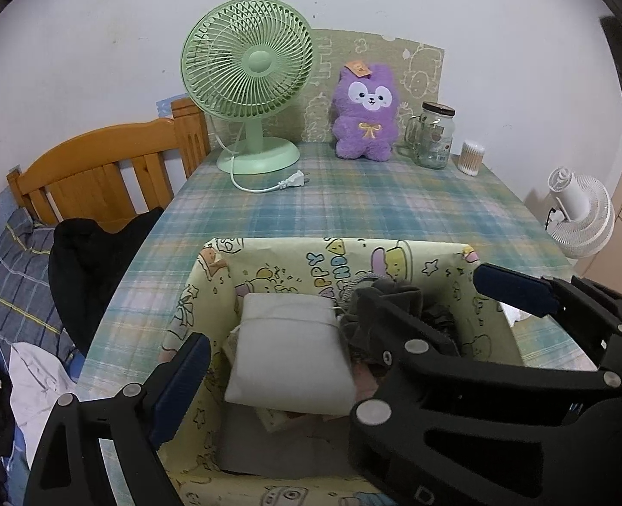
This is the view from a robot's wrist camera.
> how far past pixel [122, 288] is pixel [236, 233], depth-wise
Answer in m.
0.078 meters
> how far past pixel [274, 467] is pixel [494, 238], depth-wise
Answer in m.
0.204 meters
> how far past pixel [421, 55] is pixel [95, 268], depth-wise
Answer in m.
0.099 meters
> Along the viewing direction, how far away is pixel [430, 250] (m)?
0.174 meters
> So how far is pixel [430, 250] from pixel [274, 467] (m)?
0.191 meters
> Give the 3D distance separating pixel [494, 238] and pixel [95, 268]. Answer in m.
0.899 meters
